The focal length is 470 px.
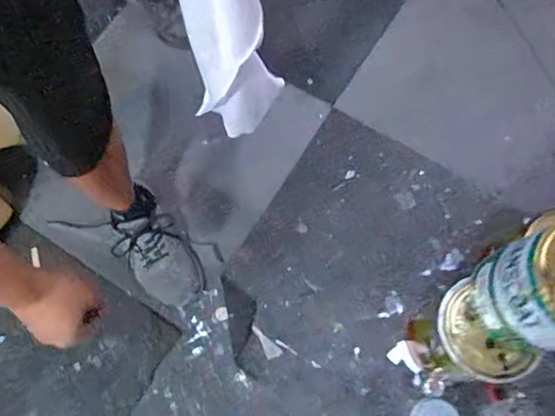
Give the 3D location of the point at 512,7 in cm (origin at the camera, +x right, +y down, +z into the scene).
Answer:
(65.8, -56.2, 131.3)

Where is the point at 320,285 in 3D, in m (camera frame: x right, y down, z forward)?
(0.091, 0.165, 1.004)

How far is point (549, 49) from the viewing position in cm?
124.4

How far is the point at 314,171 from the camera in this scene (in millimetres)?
1095

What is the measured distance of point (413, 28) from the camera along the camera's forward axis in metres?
1.344

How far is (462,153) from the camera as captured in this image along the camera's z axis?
3.930 feet

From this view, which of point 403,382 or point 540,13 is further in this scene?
point 540,13

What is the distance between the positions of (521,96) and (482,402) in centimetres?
74.4

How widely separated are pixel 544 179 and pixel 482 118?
8.66 inches

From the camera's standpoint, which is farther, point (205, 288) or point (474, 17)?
point (474, 17)

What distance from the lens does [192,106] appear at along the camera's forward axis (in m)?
1.105

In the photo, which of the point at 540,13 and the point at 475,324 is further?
the point at 540,13

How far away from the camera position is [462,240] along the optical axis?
3.379 feet

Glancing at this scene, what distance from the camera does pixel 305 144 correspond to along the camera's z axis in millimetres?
1119

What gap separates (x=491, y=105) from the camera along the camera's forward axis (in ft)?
3.998

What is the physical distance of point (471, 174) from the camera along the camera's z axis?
1.141 meters

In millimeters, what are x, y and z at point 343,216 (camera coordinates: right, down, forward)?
(147, 19, 1060)

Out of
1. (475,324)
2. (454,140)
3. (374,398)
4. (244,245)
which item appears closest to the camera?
(475,324)

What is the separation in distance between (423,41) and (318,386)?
985 millimetres

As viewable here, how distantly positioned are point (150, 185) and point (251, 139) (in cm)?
26.3

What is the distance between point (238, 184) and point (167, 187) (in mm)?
158

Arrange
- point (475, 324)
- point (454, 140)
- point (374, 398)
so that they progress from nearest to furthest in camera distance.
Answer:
1. point (475, 324)
2. point (374, 398)
3. point (454, 140)

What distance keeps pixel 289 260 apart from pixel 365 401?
0.315 meters
